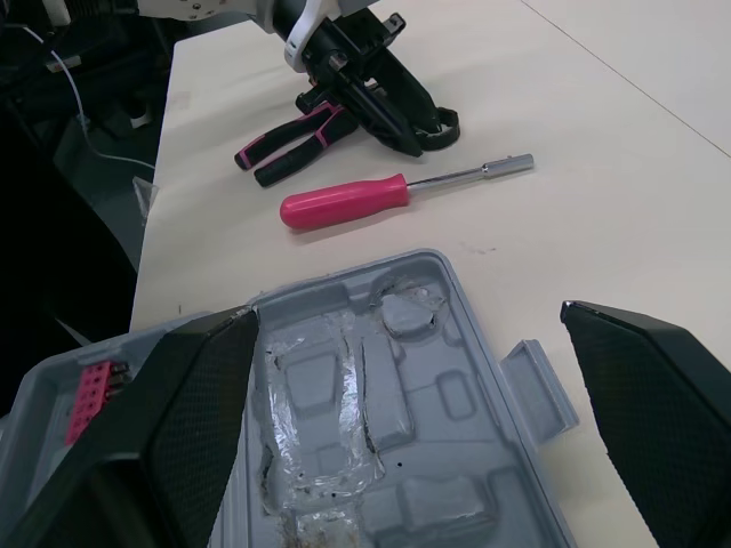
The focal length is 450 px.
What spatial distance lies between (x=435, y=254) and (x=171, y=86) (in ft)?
1.437

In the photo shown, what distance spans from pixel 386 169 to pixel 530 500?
0.811 feet

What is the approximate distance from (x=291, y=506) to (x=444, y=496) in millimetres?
66

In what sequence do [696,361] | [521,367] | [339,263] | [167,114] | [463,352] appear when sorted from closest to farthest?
[696,361] < [521,367] < [463,352] < [339,263] < [167,114]

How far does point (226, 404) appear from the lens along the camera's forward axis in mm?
80

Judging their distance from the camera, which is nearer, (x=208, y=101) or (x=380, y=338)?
(x=380, y=338)

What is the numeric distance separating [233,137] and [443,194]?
0.221 meters

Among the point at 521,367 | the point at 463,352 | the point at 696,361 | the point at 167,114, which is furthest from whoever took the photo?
the point at 167,114

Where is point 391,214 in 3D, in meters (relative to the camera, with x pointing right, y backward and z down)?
(0.016, -0.314, -0.042)

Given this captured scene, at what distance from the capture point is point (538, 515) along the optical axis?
0.171 meters

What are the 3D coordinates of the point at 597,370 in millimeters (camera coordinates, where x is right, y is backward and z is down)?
(45, -88, 19)

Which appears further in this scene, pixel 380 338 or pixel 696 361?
pixel 380 338

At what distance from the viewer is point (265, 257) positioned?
0.311 metres

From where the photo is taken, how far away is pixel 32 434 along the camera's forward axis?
23.7cm

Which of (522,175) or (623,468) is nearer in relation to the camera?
(623,468)

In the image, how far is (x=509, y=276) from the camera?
0.262 metres

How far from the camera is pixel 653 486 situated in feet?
0.233

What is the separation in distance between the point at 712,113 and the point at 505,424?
292 millimetres

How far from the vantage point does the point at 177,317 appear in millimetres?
290

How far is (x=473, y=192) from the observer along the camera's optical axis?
0.313 m

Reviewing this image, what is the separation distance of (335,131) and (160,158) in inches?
7.26

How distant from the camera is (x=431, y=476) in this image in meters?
0.189

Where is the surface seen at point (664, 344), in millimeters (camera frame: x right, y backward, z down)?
(46, -69, 11)
